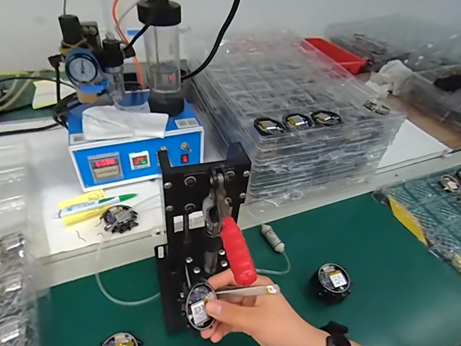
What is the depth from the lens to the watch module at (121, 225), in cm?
49.1
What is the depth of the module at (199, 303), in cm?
30.7
